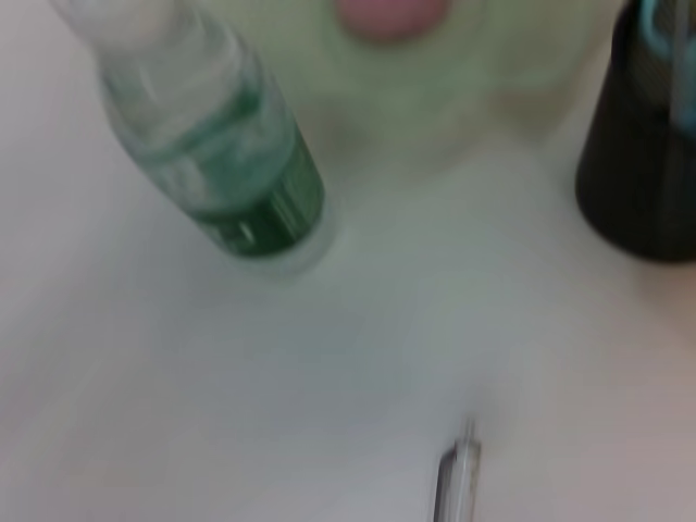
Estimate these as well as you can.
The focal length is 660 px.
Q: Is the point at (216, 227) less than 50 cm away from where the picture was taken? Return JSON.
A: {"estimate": true}
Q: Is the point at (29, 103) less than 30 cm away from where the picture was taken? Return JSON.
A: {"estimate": false}
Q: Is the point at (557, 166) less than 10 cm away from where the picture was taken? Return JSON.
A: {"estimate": false}
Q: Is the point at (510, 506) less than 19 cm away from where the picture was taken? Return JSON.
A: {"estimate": false}
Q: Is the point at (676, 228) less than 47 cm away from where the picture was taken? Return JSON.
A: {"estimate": true}
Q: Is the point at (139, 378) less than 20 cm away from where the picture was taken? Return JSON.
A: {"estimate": false}
